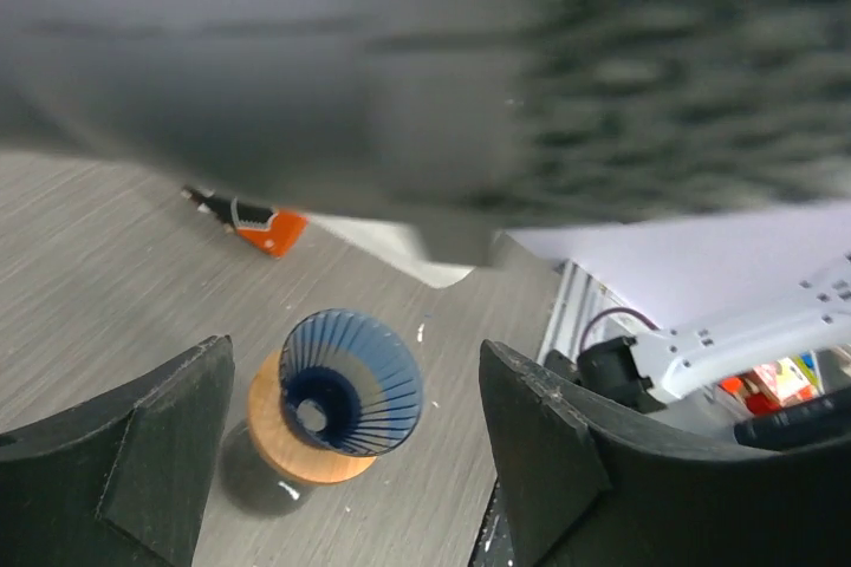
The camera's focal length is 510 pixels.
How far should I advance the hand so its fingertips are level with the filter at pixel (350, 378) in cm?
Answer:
10cm.
